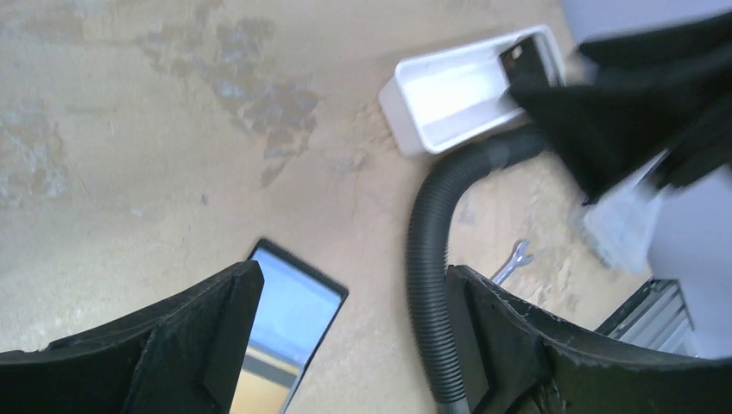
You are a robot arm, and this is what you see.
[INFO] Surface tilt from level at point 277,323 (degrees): 2
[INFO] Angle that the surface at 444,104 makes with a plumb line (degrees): 89
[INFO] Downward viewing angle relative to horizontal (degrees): 63
